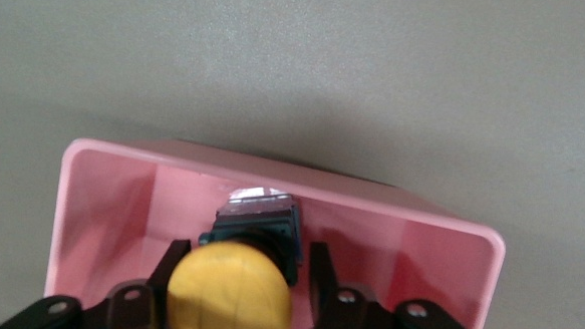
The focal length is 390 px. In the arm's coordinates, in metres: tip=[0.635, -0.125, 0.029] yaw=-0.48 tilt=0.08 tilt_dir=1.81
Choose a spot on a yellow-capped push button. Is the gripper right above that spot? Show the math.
Yellow-capped push button: pixel (229, 299)
Where the gripper would land: (251, 264)
Offset right in the image: about -0.001 m
Offset up in the image: about 0.011 m (as if seen from straight overhead; perspective puts the point's pixel below the landing spot)
Image right, in the arm's axes = (cos(yaw), sin(yaw)) = (cos(-0.48), sin(-0.48)) = (0.887, -0.462)
Image up, in the arm's axes = (-sin(yaw), cos(yaw)) = (0.462, 0.887)
Move = offset right * image right + offset up * image up = -0.001 * (0.887, -0.462) + 0.011 * (0.462, 0.887) = (0.004, 0.010) m
New position = tip + move = (0.635, -0.125) + (0.004, 0.010) = (0.639, -0.115) m
Length of the move = sqrt(0.004^2 + 0.010^2) = 0.011 m
Lined up (within 0.02 m)? 0.011 < 0.02, so yes
